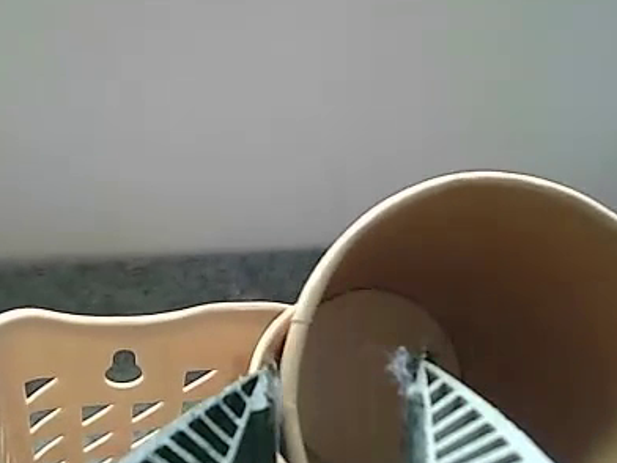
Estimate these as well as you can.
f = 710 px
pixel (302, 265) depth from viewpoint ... 464 mm
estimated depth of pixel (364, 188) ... 448 mm
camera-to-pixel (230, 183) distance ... 417 mm
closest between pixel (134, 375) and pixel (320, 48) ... Pixel (134, 375)
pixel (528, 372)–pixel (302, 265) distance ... 285 mm
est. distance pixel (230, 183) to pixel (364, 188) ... 86 mm
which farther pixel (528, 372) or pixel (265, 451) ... Pixel (528, 372)
